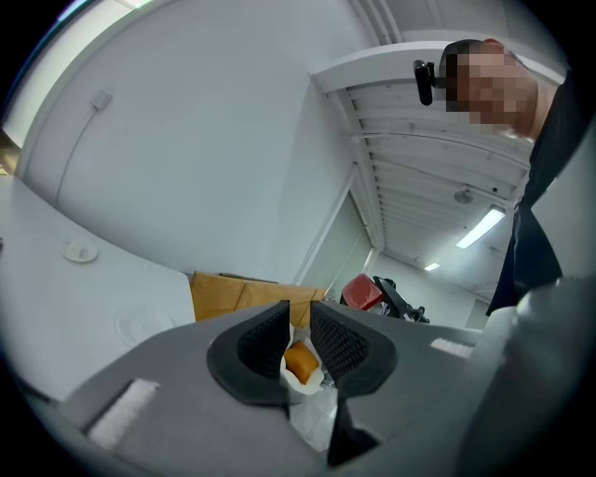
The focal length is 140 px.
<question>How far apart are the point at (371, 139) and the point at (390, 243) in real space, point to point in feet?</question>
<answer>12.4 feet</answer>
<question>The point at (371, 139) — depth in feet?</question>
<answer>4.5 feet</answer>
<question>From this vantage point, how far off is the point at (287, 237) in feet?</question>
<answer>4.0 feet</answer>
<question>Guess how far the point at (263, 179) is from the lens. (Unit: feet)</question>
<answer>2.9 feet</answer>
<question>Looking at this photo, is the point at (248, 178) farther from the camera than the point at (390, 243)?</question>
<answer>no</answer>
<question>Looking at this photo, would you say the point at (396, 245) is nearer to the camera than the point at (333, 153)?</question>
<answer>no</answer>
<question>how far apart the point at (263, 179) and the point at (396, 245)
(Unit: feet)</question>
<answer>15.3 feet</answer>
